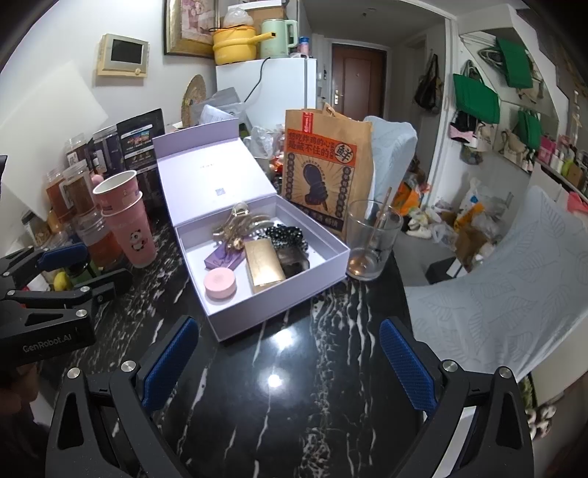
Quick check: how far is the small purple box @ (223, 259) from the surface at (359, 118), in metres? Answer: 3.90
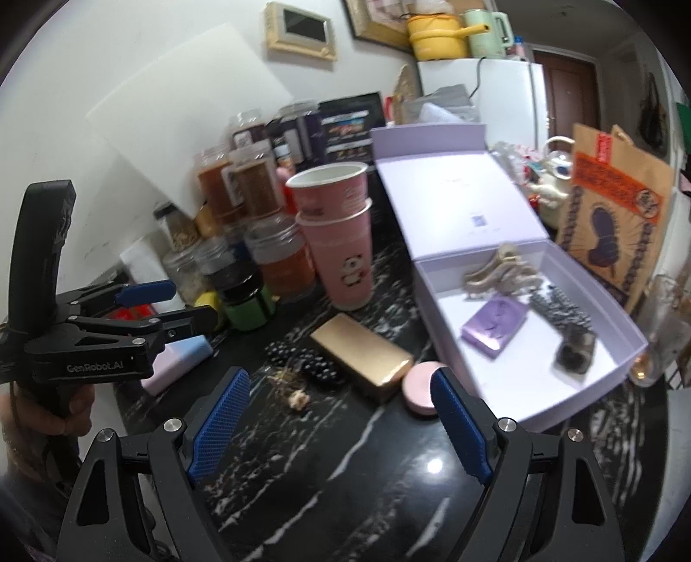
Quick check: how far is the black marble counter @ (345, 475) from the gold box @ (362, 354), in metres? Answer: 0.11
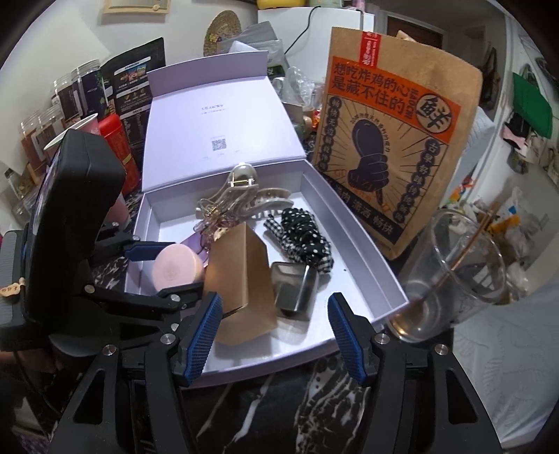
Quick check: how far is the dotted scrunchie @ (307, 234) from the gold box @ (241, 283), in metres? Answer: 0.08
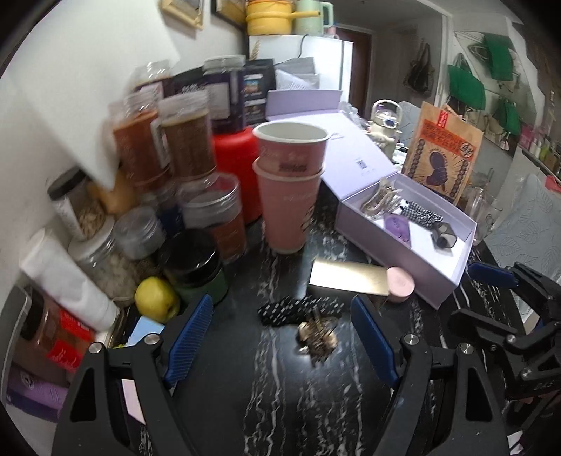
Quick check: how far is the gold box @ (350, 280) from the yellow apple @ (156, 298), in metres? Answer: 0.23
